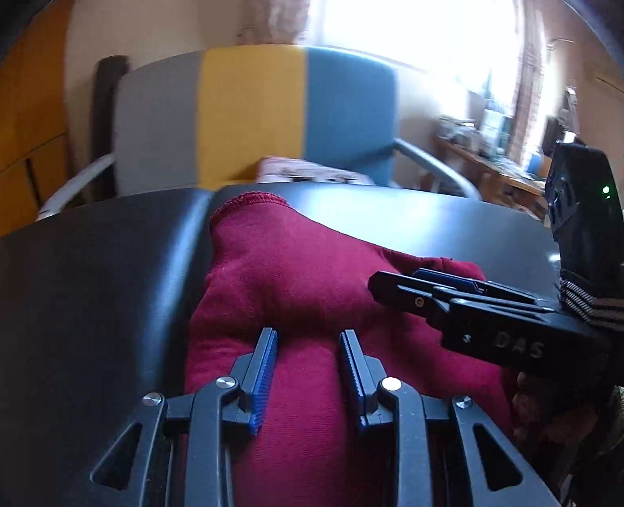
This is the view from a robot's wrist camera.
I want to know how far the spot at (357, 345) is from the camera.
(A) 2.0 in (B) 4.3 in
B

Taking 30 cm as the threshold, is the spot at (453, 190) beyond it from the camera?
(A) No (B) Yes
B

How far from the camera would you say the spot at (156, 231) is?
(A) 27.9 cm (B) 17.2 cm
A

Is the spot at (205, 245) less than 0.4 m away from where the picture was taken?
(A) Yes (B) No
A

